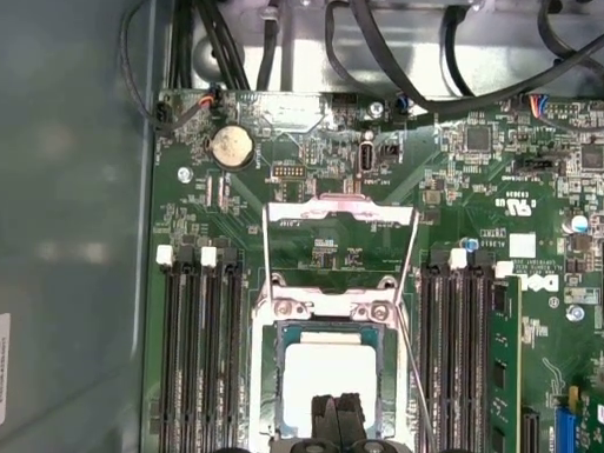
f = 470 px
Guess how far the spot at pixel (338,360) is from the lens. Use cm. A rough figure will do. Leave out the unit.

22

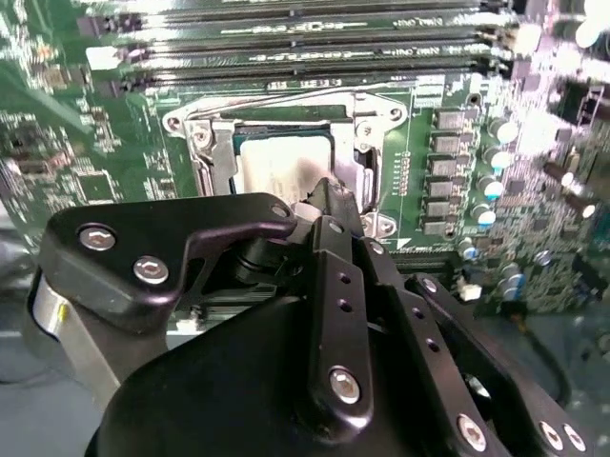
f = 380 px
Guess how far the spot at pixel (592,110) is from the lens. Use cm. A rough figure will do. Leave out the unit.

15

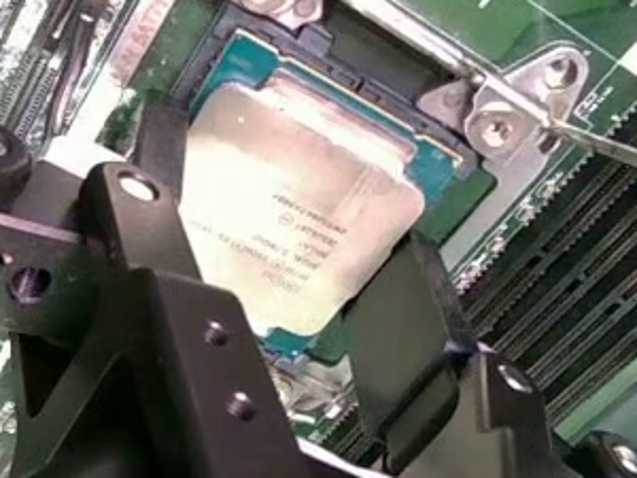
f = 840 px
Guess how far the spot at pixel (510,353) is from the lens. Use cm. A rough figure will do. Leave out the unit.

18

